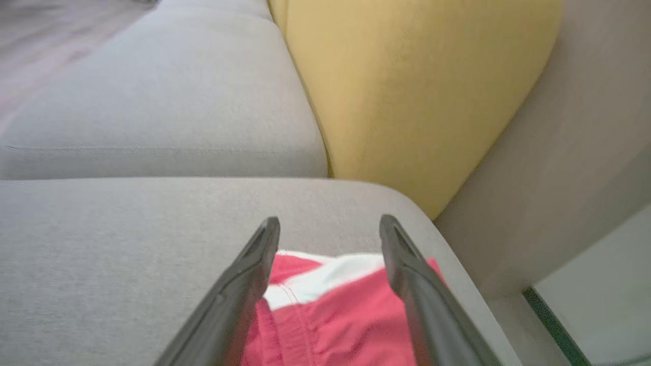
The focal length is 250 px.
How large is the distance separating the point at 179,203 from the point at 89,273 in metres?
0.111

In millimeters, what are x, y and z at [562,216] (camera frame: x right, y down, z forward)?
(403, 22, 413)

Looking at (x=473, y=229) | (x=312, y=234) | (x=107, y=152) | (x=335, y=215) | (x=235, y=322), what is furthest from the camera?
(x=473, y=229)

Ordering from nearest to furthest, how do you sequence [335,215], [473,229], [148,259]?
[148,259]
[335,215]
[473,229]

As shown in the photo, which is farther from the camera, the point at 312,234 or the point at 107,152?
the point at 107,152

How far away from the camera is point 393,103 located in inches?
15.74

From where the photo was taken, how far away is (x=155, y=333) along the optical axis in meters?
0.187

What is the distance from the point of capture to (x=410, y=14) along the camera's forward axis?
342 millimetres

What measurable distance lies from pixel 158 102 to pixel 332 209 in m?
0.412

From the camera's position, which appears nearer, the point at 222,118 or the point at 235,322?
the point at 235,322

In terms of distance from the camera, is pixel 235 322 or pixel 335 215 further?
pixel 335 215

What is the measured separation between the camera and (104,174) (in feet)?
1.287

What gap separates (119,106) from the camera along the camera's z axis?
0.449 m

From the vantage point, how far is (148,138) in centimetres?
41.8

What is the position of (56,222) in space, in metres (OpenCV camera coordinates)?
(-0.274, 0.020, 0.243)

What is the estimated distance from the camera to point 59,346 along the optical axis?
166 millimetres

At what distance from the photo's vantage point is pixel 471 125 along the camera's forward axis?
434mm

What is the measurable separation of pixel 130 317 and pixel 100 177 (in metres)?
0.318

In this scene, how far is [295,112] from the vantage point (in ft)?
1.897

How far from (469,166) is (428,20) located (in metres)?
0.288

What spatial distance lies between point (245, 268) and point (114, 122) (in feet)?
1.674

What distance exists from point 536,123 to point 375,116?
0.976ft

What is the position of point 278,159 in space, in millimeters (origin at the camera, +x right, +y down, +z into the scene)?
(-89, -82, 468)
